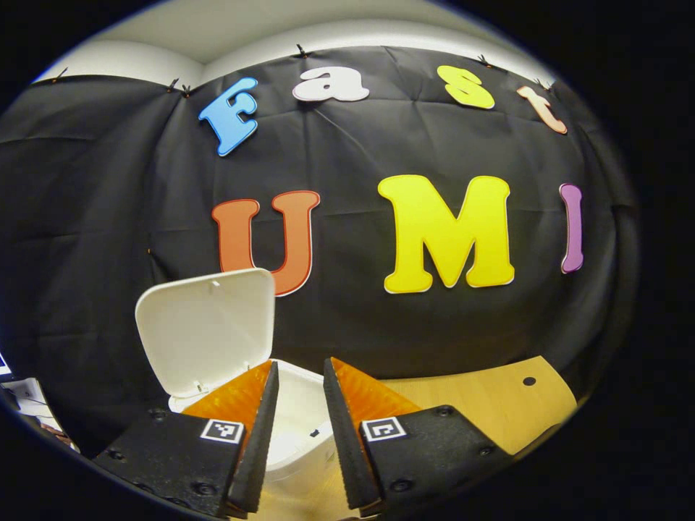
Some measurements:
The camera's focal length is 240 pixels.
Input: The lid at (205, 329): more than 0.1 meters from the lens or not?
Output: yes
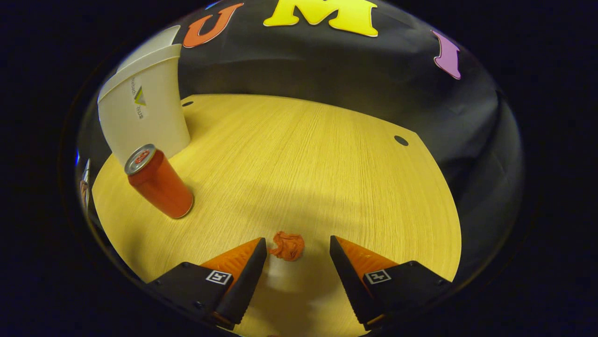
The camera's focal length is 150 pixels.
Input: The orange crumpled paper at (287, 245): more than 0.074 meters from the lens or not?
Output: yes
